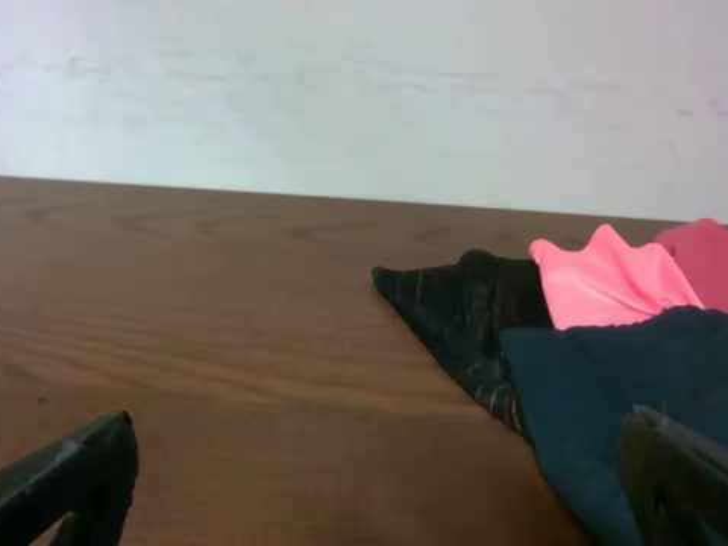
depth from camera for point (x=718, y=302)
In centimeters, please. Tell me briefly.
The camera is separated from point (x=718, y=302) by 38.7 cm.

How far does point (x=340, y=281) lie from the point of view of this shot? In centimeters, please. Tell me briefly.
The z-distance from the camera to point (x=340, y=281) is 45.5 cm.

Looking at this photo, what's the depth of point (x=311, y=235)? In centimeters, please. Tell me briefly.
Looking through the camera, point (x=311, y=235) is about 52.7 cm away.

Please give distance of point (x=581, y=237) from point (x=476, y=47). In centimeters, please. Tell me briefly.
The straight-line distance between point (x=581, y=237) and point (x=476, y=47) is 23.1 cm.

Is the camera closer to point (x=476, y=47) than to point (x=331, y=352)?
No.

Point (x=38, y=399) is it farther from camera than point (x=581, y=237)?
No.

